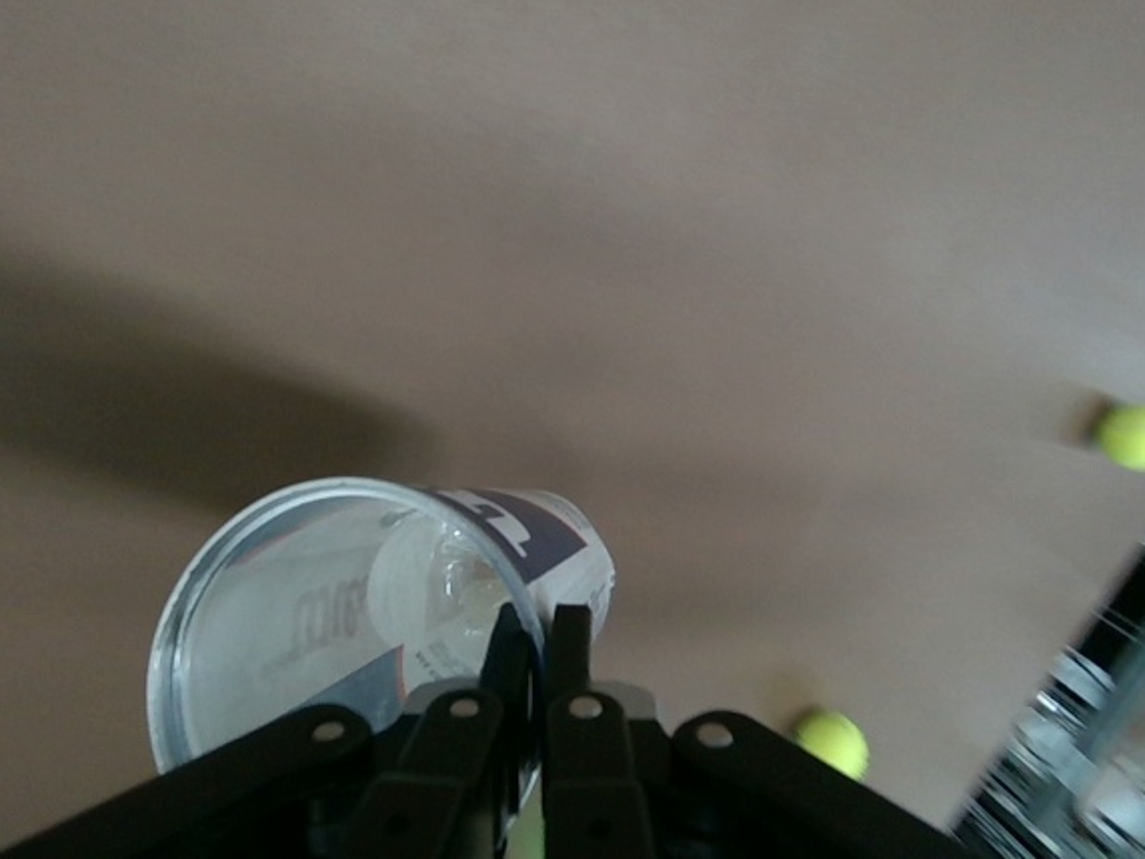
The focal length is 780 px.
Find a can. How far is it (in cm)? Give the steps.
Pixel: (353, 593)
Edges: (154, 642), (607, 555)
Apparent span = √((607 − 154)² + (642 − 555)²) = 461 px
Real span ≈ 11.3 cm
Depth = focal length × real span ÷ apparent span = 780 × 11.3 ÷ 461 = 19.1 cm
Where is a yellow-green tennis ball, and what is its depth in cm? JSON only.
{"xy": [1139, 439], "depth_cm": 78.2}
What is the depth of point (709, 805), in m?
0.11
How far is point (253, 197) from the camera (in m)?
0.30
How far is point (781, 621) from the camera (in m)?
0.67
